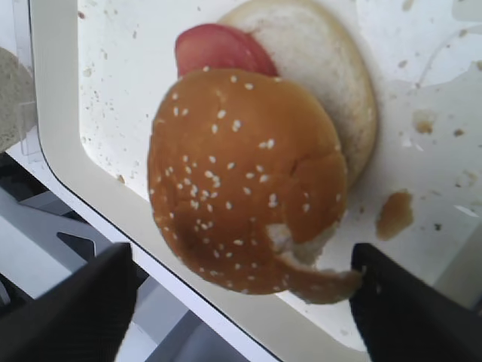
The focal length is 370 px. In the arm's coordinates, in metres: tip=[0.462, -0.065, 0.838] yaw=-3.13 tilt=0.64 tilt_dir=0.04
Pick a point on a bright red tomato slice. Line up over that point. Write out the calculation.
Bright red tomato slice: pixel (215, 49)
Spot straight below the gripper: (249, 265)
Gap right in the image ~ -0.039 m
Gap up in the image ~ 0.064 m
Image right, in the arm's axes = (cos(yaw), sin(yaw)) = (cos(-3.13), sin(-3.13)) = (-1.000, -0.012)
Image up, in the arm's axes = (-sin(yaw), cos(yaw)) = (0.012, -1.000)
Move = gap right * image right + gap up * image up = -0.039 * (-1.000, -0.012) + 0.064 * (0.012, -1.000) = (0.040, -0.064) m
New position = tip + move = (0.462, -0.065) + (0.040, -0.064) = (0.502, -0.129) m
Length of the move = sqrt(0.040**2 + (-0.064)**2) = 0.075 m
Already lined up (within 0.02 m)? 0.075 >= 0.02, so no
